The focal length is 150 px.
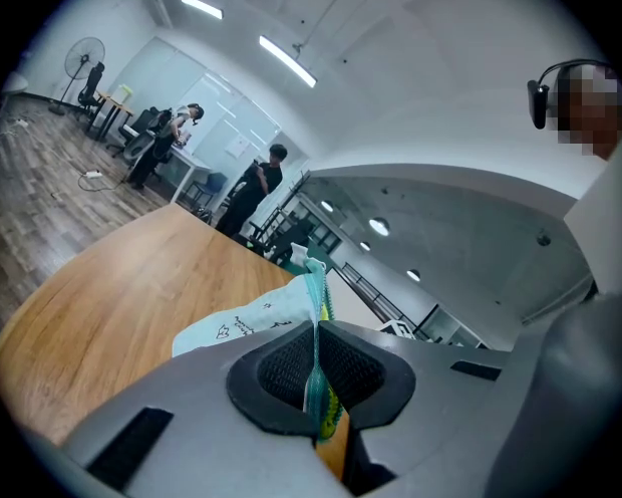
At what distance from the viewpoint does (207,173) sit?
2.56 m

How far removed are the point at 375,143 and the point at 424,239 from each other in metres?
3.56

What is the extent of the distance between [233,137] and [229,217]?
2.03 meters

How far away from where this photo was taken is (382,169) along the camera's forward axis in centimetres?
153.4

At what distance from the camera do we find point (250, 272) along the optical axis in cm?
66.2

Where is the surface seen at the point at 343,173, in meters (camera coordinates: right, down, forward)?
(0.536, -1.254, 2.322)

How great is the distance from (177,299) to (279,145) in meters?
2.06

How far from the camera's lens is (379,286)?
263.17 inches

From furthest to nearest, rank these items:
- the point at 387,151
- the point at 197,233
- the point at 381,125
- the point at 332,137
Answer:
the point at 332,137 → the point at 381,125 → the point at 387,151 → the point at 197,233

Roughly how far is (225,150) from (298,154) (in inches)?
65.75

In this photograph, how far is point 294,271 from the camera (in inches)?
60.26

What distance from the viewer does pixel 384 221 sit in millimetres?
3236

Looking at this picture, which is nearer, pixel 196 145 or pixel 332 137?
pixel 196 145

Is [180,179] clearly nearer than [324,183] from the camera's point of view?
Yes

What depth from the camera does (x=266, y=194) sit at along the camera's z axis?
6.317ft

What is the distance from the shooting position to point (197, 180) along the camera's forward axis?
2479mm

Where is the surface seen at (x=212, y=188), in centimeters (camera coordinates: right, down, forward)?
(-195.7, -119.9, 259.0)

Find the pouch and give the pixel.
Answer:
(250,322)
